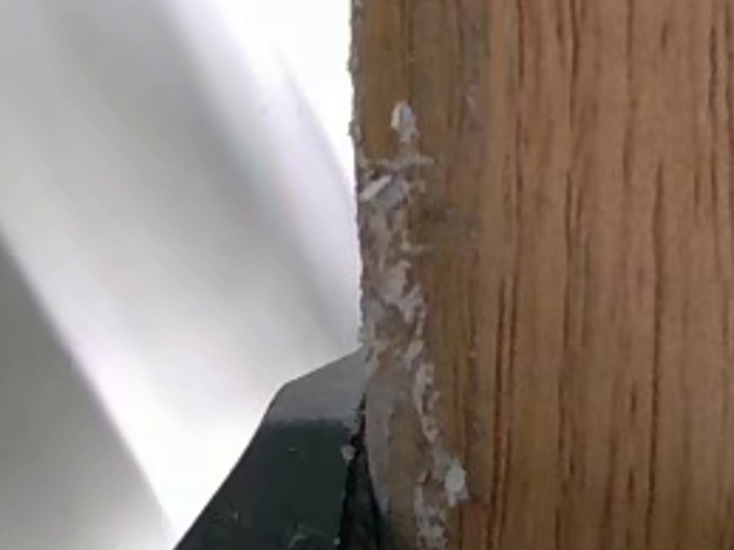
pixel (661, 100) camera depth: 6.0 centimetres
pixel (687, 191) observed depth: 6.0 centimetres
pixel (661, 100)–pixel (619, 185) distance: 0.5 centimetres
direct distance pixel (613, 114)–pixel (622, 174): 0.3 centimetres
